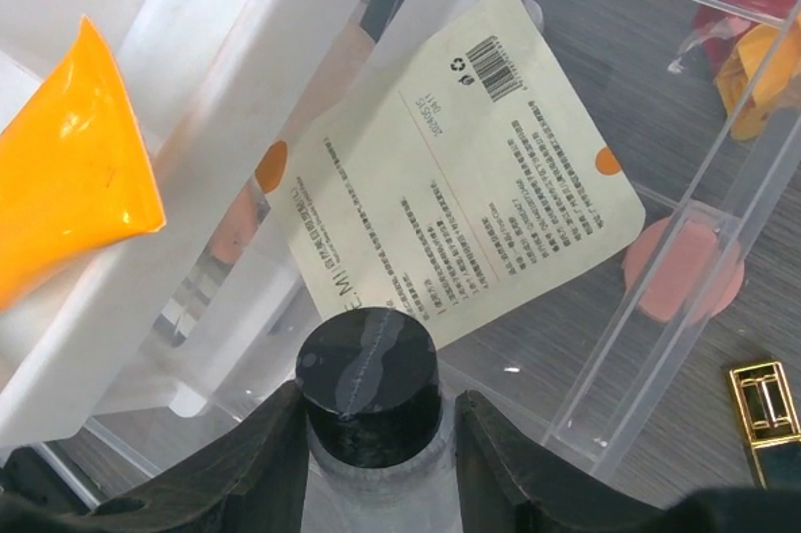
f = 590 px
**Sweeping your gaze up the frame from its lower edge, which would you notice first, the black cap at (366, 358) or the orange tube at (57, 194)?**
the black cap

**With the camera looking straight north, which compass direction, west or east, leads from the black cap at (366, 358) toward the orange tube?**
west

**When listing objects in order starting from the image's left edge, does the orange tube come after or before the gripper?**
before

